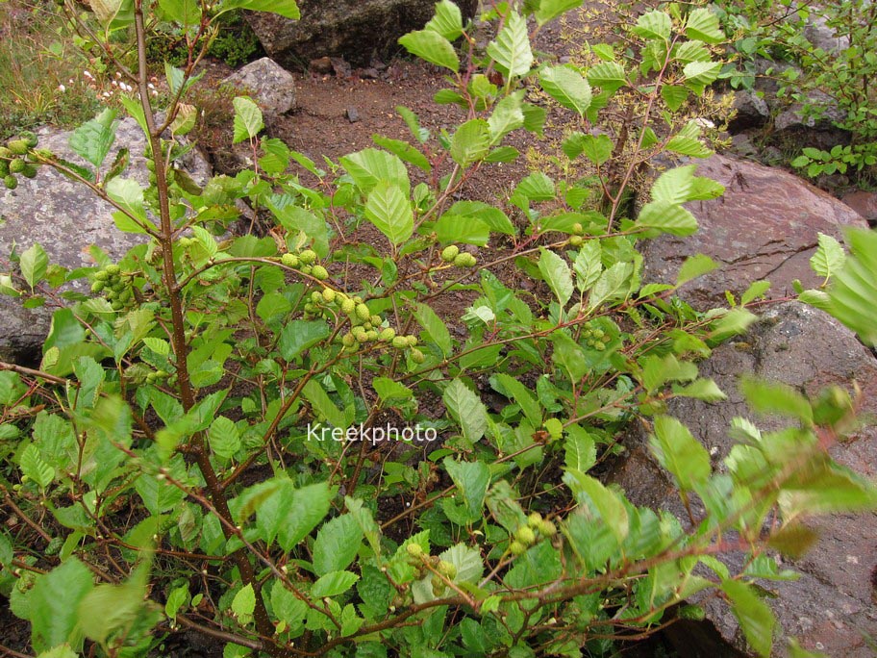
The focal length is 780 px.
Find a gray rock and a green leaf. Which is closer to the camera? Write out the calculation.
Gray rock: at (750, 232), depth ≈ 158.9 cm
Green leaf: at (680, 452), depth ≈ 55.9 cm
Depths: 55.9 < 158.9
Closer to the camera: green leaf
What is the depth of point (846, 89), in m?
2.115
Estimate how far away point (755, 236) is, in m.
1.580
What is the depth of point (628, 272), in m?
0.883
